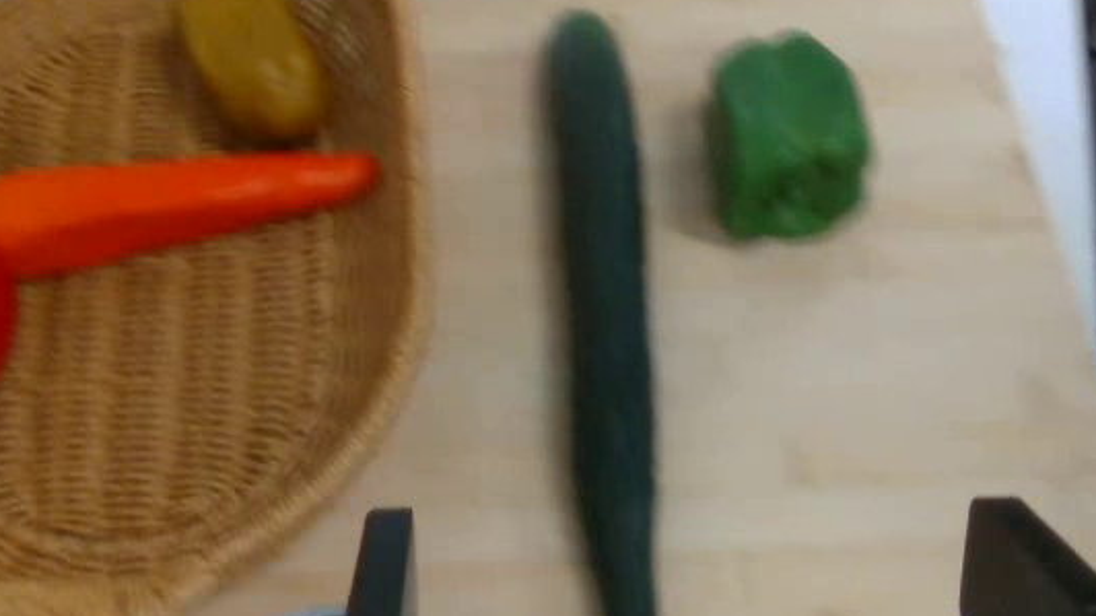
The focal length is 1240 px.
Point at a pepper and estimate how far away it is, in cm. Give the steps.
Location: (785, 120)
Edges: (771, 41), (804, 236)
Span in pixels = √((804 − 771)² + (236 − 41)²) = 198 px
Physical span ≈ 8.9 cm
Distance = focal length × physical span ÷ span in pixels = 1240 × 8.9 ÷ 198 = 55.7 cm
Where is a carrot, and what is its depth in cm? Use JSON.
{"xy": [54, 221], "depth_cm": 53.1}
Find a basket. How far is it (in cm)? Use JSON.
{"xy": [190, 396], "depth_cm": 53.2}
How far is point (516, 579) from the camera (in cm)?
50.2
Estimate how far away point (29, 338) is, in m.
0.544
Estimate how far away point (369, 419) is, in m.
0.453
